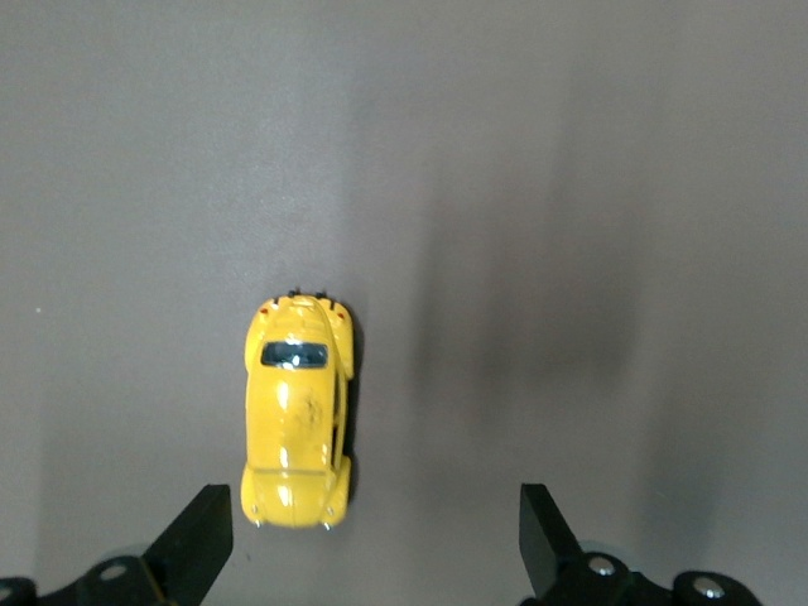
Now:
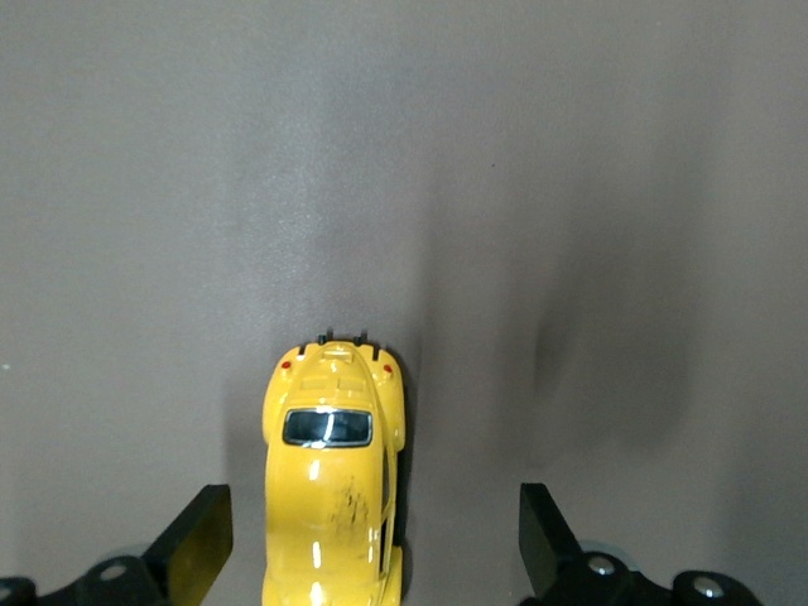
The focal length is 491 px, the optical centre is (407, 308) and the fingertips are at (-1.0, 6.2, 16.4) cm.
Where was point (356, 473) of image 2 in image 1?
[314, 387]
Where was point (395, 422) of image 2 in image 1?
[346, 356]
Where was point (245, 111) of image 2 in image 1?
[236, 116]
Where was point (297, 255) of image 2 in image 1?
[274, 227]
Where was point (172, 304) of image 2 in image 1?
[174, 263]
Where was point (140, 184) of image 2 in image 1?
[151, 169]
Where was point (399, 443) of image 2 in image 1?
[349, 373]
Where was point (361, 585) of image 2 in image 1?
[317, 472]
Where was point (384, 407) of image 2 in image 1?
[337, 343]
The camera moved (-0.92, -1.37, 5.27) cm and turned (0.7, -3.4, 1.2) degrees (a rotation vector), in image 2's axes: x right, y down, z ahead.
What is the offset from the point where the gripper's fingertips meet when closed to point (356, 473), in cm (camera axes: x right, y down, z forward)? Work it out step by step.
Same point in image 1: (314, 387)
Lens distortion: small
With the camera's turn undone = (314, 387) rotated by (-0.7, 3.4, -1.2) degrees = (345, 394)
Shift in y = 394 - 473 = -79 px
Pixels from centre = 394 - 308 = 86 px
Depth = (focal length * move down - pixels from centre * move ahead) / shift = (491 * (-1.37) - 86 * 5.27) / (-79) = (-672.67 - 453.22) / (-79) = -1125.89 / (-79) = 14.3 cm
Right of the camera = (x - centre x) * depth / focal length = (356 - 407) * 14.3 / 491 = -1.5 cm
Down from the camera = (y - centre y) * depth / focal length = (473 - 308) * 14.3 / 491 = 4.8 cm
Offset = (right, down, depth) - fingertips = (-1.5, 4.8, 14.3) - (-1.0, 6.2, 16.4) = (-0.5, -1.4, -2.1) cm
Between the fingers? maybe
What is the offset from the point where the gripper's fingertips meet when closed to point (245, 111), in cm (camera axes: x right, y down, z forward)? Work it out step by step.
Same point in image 1: (236, 116)
Lens distortion: small
With the camera's turn undone = (236, 116) rotated by (-0.7, 3.4, -1.2) degrees = (265, 130)
Shift in x = 265 - 245 = 20 px
Pixels from centre = 265 - 407 = -142 px
Depth = (focal length * move right - pixels from centre * move ahead) / shift = (491 * (-0.92) - (-142) * 5.27) / 20 = (-451.72 - (-748.34)) / 20 = 296.62 / 20 = 14.8 cm
Right of the camera = (x - centre x) * depth / focal length = (245 - 407) * 14.8 / 491 = -4.9 cm
Down from the camera = (y - centre y) * depth / focal length = (111 - 308) * 14.8 / 491 = -5.9 cm
Offset = (right, down, depth) - fingertips = (-4.9, -5.9, 14.8) - (-1.0, 6.2, 16.4) = (-3.9, -12.1, -1.6) cm
Between the fingers? no
